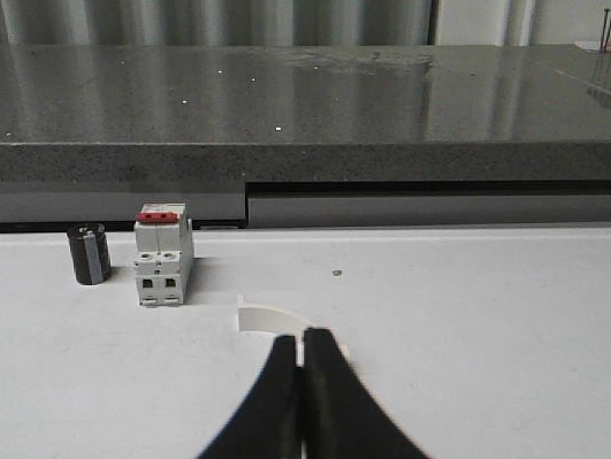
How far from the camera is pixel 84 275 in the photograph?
0.476 metres

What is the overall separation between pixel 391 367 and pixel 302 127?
0.904ft

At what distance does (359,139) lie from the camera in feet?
1.771

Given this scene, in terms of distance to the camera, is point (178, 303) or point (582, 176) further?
point (582, 176)

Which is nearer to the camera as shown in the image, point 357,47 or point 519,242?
point 519,242

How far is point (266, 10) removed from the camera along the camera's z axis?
1.022m

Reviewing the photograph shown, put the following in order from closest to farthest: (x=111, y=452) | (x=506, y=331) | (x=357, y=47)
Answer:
(x=111, y=452), (x=506, y=331), (x=357, y=47)

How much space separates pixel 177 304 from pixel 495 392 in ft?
0.806

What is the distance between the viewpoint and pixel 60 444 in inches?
13.09

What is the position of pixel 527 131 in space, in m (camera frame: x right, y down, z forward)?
(0.218, -0.096, 0.560)

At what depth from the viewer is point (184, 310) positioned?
1.486 feet

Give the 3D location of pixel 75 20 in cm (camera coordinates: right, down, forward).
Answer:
(-41.4, -37.7, 101.7)

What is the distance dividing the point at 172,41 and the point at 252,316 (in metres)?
0.778

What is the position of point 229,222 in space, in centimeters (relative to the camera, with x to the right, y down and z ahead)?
(-7.7, -0.7, 57.4)

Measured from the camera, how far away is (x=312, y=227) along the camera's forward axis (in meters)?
0.584

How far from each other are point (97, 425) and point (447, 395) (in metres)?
0.219

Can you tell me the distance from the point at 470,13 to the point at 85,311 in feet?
2.903

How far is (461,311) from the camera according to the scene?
45.4cm

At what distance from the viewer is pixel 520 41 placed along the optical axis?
1.059 meters

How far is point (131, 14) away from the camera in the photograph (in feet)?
3.374

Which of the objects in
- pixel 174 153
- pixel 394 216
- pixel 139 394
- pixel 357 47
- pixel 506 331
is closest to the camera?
pixel 139 394

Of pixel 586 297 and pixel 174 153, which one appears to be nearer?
pixel 586 297

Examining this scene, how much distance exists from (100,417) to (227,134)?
0.294 metres
